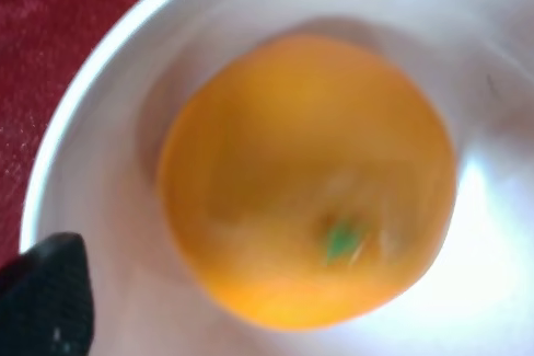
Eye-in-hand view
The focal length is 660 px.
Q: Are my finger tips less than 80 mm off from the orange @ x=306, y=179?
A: Yes
